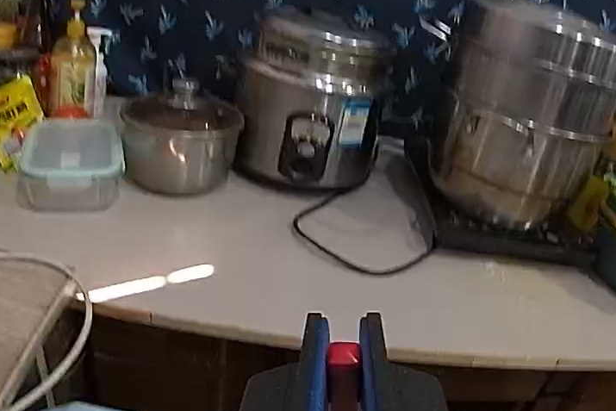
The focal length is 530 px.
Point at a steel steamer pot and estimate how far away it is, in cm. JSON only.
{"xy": [536, 90], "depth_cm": 67.7}
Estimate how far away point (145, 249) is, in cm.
61.9
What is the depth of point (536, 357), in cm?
58.7
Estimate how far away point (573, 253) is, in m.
0.79
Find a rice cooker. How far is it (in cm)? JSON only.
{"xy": [315, 79], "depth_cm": 75.4}
